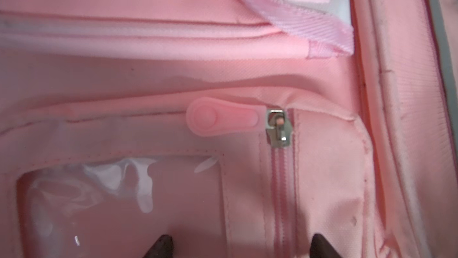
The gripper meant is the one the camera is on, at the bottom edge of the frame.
how far left right up down to get on the bag at x=234, y=92
Answer in a sentence.
The in-plane displacement between the gripper axis and the bag at x=234, y=92 amounts to 0.001 m to the left and 0.056 m up.
How far forward must the end effector still travel before its fingertips draw level with the bag at x=234, y=92? Answer in a sentence.
The gripper's remaining advance to be level with the bag at x=234, y=92 is 0.027 m.
